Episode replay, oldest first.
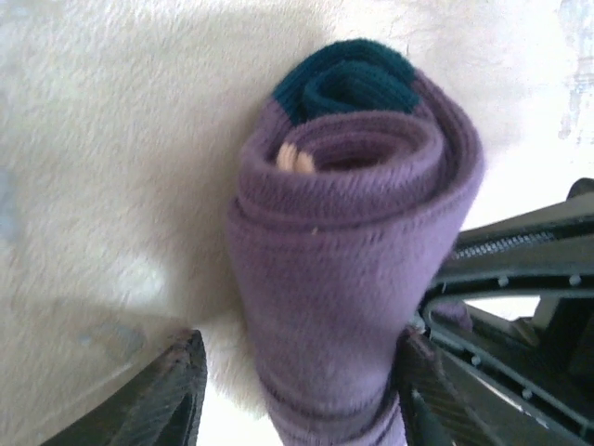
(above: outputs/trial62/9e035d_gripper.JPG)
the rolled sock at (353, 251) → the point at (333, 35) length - 8.1 cm
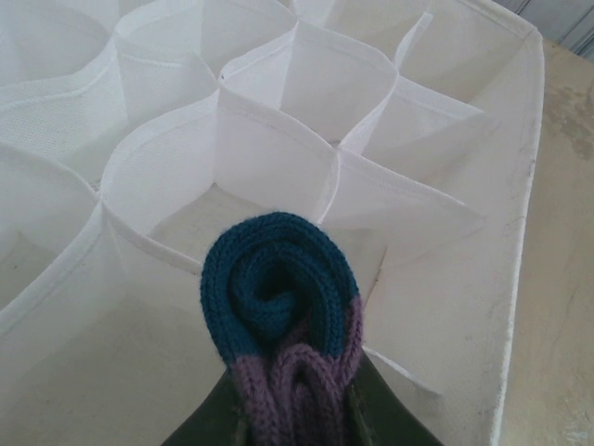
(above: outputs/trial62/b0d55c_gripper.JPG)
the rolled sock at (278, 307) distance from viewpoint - 6.7 cm
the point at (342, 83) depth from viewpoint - 21.9 cm
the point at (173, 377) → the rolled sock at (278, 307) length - 12.9 cm
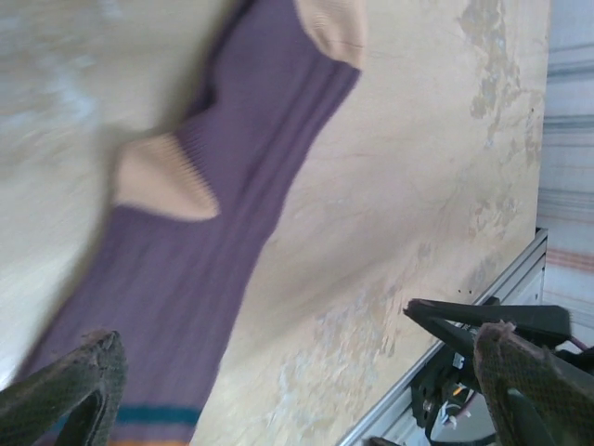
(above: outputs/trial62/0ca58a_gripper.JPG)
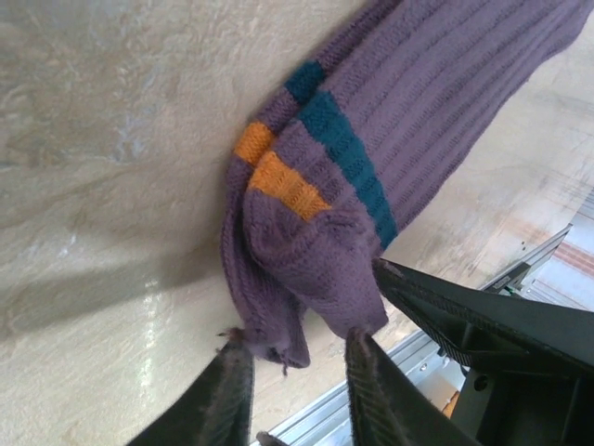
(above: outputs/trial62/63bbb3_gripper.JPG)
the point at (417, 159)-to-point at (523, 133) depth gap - 8.8 cm
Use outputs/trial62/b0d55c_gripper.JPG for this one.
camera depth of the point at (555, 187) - 32.9 cm
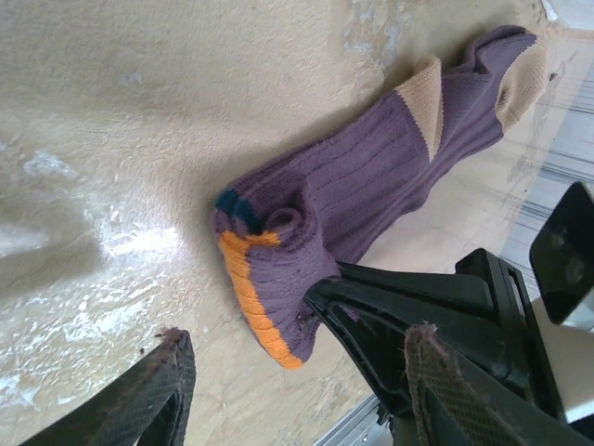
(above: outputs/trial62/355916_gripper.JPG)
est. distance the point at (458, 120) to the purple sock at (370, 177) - 7.3 cm
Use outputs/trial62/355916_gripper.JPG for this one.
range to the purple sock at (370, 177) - 17.0 cm
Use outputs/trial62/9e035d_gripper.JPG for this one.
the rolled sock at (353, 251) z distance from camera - 6.3 cm
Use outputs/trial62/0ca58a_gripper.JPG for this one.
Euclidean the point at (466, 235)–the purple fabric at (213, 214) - 33.0 cm
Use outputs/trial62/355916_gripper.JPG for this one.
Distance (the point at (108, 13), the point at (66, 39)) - 1.1 cm
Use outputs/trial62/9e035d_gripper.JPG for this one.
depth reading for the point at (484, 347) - 10.1 cm
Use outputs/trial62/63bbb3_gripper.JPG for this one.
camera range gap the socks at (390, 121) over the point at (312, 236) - 2.5 cm
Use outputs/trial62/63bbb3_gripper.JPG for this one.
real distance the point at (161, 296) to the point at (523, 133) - 22.7 cm
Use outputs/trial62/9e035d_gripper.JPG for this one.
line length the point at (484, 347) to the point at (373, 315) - 5.0 cm
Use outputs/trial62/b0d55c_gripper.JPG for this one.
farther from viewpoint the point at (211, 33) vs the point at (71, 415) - The point at (211, 33)
